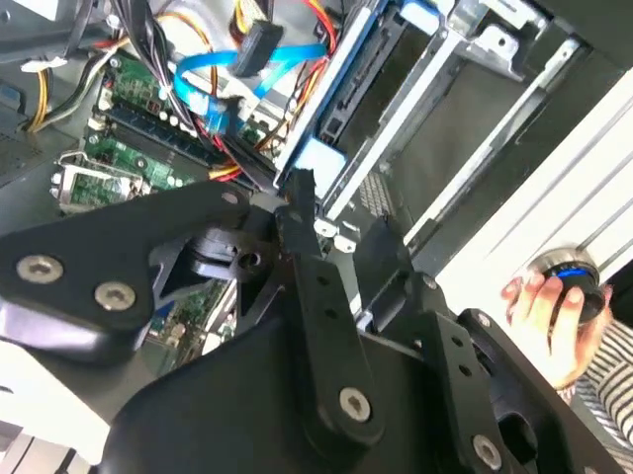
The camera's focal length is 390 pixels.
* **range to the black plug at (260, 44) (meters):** 0.152
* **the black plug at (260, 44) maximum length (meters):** 0.025
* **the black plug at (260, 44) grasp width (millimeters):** 13
